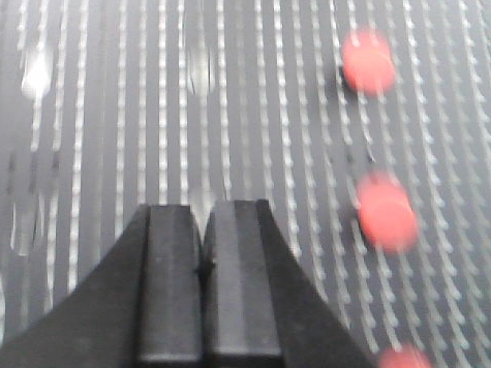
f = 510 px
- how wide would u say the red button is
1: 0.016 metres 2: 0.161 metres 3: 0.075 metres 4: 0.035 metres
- 4
